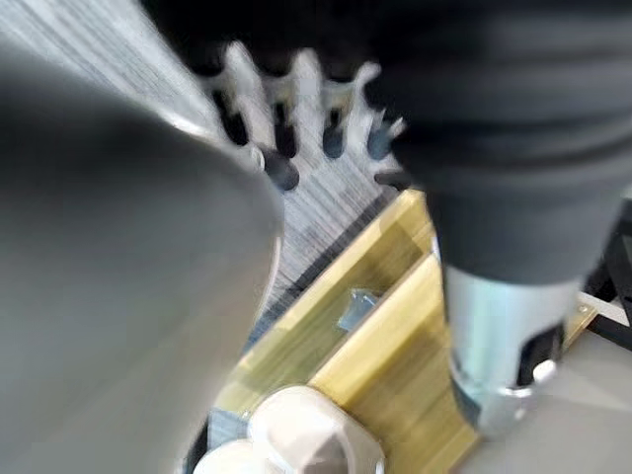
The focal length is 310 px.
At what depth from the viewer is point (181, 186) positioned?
0.140m

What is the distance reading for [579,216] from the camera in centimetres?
7.6

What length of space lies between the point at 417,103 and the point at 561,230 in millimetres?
49

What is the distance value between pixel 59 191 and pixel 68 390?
2.43 inches

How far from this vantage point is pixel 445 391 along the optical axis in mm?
470

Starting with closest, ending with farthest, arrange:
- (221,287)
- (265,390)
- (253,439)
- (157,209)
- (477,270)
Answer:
1. (477,270)
2. (157,209)
3. (221,287)
4. (253,439)
5. (265,390)

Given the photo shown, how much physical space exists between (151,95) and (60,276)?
0.574m

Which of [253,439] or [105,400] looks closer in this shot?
[105,400]

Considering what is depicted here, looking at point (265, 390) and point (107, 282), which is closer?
point (107, 282)

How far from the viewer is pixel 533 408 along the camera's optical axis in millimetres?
434

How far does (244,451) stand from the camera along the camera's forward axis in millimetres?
409

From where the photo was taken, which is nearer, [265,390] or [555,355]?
[555,355]

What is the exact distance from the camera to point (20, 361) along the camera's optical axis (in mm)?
83

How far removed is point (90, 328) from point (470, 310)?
0.117 meters

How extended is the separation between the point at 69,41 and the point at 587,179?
0.706 m

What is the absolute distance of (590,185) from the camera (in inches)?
2.72

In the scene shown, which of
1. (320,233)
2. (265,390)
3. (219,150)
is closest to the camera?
(219,150)

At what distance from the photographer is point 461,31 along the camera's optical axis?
0.190ft

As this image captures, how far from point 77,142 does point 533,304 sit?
161 mm

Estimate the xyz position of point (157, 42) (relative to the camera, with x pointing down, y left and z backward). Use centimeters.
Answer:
(-36.1, 28.1, -52.8)

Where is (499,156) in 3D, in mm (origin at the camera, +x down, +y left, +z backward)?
(-22, -40, -70)

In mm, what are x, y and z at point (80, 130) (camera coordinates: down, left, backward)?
(-46, 89, -114)

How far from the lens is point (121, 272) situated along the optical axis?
109 mm
